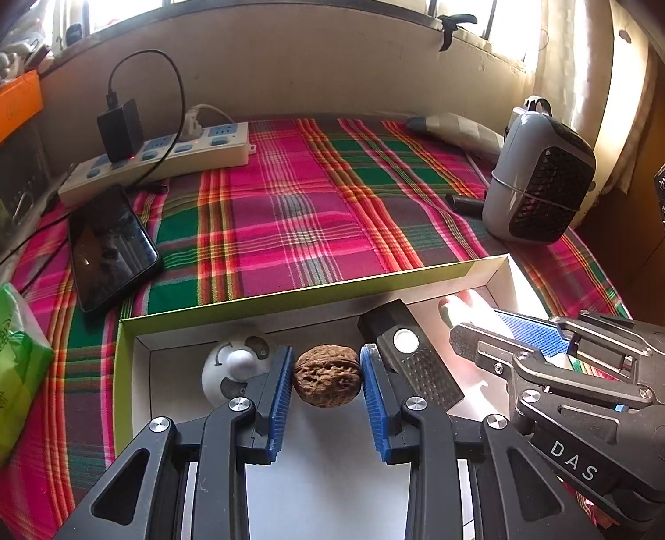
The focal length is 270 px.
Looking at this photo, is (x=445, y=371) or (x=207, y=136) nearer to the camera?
(x=445, y=371)

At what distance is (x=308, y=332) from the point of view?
0.146 meters

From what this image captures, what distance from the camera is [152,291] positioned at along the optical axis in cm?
15.1

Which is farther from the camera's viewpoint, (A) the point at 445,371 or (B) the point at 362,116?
(B) the point at 362,116

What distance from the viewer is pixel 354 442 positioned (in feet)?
0.365

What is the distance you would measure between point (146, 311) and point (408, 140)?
1.271 ft

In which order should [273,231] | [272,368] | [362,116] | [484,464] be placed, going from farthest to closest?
[362,116] → [273,231] → [272,368] → [484,464]

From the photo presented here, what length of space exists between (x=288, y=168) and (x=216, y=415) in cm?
24.5

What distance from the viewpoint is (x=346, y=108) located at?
0.394 metres

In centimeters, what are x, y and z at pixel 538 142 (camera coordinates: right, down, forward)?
(16.0, -10.2, 14.7)

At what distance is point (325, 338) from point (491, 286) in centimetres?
13.0

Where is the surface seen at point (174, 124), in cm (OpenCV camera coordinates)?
(-24.1, -22.9, 32.1)

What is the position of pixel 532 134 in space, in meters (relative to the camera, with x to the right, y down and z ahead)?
(0.156, -0.108, 0.148)

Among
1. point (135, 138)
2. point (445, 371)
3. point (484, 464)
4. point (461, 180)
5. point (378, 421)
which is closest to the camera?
point (484, 464)

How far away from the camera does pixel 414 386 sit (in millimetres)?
113

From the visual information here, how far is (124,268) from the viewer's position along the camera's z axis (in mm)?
150

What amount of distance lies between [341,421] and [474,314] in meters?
0.095

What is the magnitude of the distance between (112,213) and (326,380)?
0.238 m

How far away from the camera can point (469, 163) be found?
34.2 centimetres

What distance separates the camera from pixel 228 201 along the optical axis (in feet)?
0.694

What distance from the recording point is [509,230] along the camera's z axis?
0.681 feet

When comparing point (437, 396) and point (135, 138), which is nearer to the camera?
point (437, 396)

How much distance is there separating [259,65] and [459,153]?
0.327 metres
